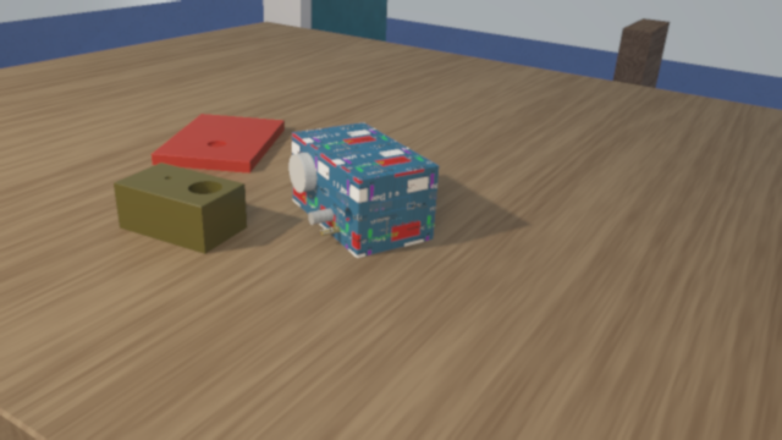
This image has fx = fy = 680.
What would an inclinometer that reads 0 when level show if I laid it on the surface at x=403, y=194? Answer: Roughly 90 deg
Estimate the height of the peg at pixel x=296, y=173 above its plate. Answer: Roughly 11 mm
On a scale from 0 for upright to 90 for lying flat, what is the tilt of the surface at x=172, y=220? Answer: Roughly 0 deg
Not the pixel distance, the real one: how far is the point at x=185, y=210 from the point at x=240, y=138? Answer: Roughly 230 mm
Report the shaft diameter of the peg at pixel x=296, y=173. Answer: Roughly 33 mm
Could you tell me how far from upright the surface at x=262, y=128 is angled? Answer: Roughly 90 deg
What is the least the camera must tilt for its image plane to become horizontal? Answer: Roughly 64 deg
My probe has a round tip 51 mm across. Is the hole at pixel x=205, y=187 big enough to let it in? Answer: No
